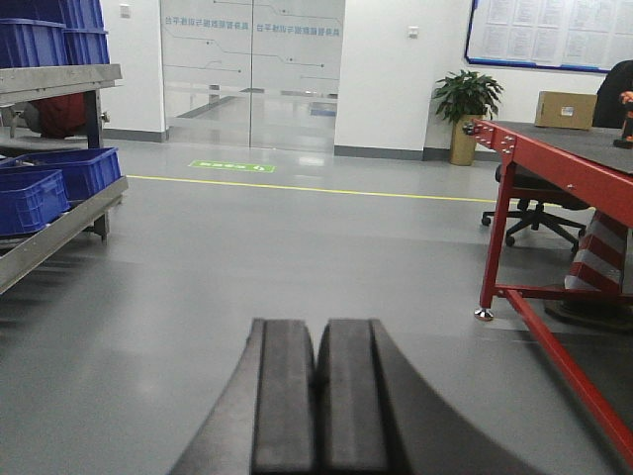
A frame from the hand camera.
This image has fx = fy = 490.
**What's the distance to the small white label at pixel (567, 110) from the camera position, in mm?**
Its depth is about 2123 millimetres.

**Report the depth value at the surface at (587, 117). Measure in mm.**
Looks like 2109 millimetres.

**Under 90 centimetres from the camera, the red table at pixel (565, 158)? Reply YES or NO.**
NO

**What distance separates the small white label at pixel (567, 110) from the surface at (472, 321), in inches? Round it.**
That's roughly 39 inches.

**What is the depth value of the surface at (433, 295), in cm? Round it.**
It's about 224 centimetres away.

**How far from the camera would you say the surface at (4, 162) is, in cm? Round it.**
It's roughly 228 centimetres from the lens.

